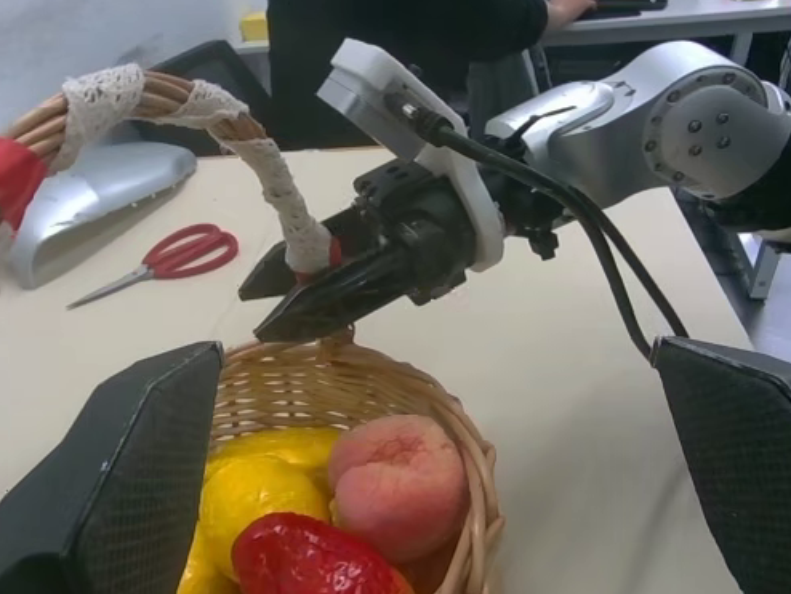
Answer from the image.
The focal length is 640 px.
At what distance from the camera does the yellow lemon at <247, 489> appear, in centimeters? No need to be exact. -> 28 centimeters.
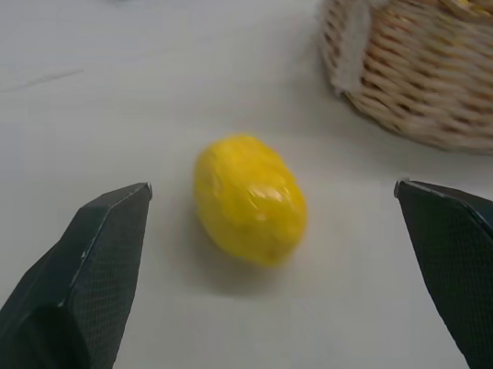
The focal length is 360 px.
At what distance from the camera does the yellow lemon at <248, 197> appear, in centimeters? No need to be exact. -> 16 centimeters.
